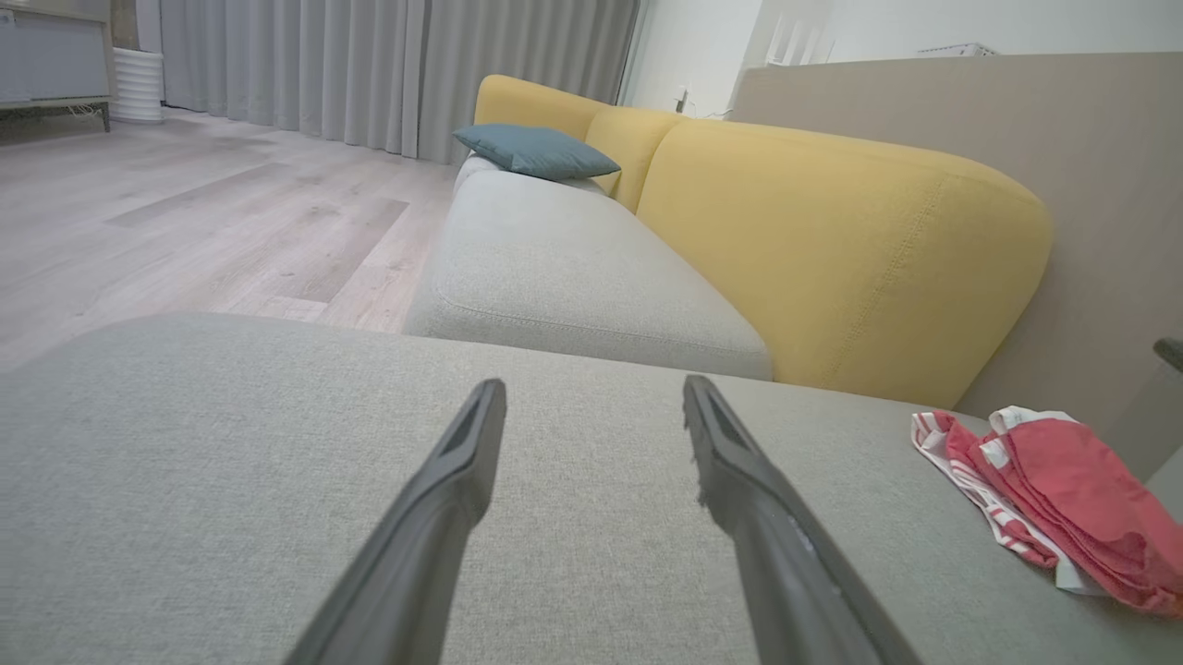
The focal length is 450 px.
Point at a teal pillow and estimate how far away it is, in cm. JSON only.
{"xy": [531, 151], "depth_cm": 156.4}
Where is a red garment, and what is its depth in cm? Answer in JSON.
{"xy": [1045, 460], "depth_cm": 34.6}
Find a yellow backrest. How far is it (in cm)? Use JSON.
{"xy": [869, 243], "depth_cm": 63.5}
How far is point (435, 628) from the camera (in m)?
0.07
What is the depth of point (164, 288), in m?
1.02
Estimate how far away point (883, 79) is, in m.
1.03
